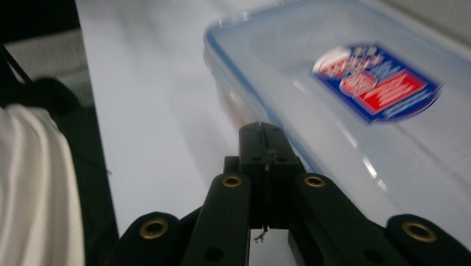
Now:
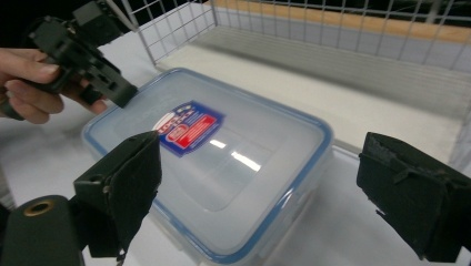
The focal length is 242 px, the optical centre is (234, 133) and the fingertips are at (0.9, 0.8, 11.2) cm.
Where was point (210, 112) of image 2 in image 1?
[412, 70]
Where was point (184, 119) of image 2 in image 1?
[369, 66]
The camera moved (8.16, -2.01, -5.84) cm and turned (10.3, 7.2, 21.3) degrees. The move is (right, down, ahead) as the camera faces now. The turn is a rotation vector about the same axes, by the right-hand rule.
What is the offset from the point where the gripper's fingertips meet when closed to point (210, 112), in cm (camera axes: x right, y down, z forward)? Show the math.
Match in image 1: (412, 70)
Lens distortion: small
With the camera's turn undone = (412, 70) rotated by (-10.3, -7.2, -21.3) degrees = (340, 69)
Parallax in x = 340 - 210 = 130 px
Pixels from centre = 340 - 234 = 106 px
Depth = (focal length * move right - pixels from centre * move ahead) / parallax = (242 * 8.16 - 106 * (-5.84)) / 130 = (1974.72 - (-619.04)) / 130 = 2593.76 / 130 = 20.0 cm
Right of the camera = (x - centre x) * depth / focal length = (210 - 234) * 20.0 / 242 = -2.0 cm
Down from the camera = (y - centre y) * depth / focal length = (112 - 133) * 20.0 / 242 = -1.7 cm
From the fingertips = (right, down, depth) - fingertips = (-2.0, -1.7, 20.0) - (0.9, 0.8, 11.2) = (-2.9, -2.5, 8.8) cm
Would closing now pinch that exact spot? no
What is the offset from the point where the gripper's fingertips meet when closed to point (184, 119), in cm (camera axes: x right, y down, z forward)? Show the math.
Match in image 1: (369, 66)
Lens distortion: small
With the camera's turn undone = (369, 66) rotated by (-10.3, -7.2, -21.3) degrees = (305, 78)
Parallax in x = 305 - 184 = 121 px
Pixels from centre = 305 - 234 = 71 px
Depth = (focal length * move right - pixels from centre * move ahead) / parallax = (242 * 8.16 - 71 * (-5.84)) / 121 = (1974.72 - (-414.64)) / 121 = 2389.36 / 121 = 19.7 cm
Right of the camera = (x - centre x) * depth / focal length = (184 - 234) * 19.7 / 242 = -4.1 cm
Down from the camera = (y - centre y) * depth / focal length = (119 - 133) * 19.7 / 242 = -1.1 cm
From the fingertips = (right, down, depth) - fingertips = (-4.1, -1.1, 19.7) - (0.9, 0.8, 11.2) = (-5.0, -1.9, 8.5) cm
Would closing now pinch that exact spot? no
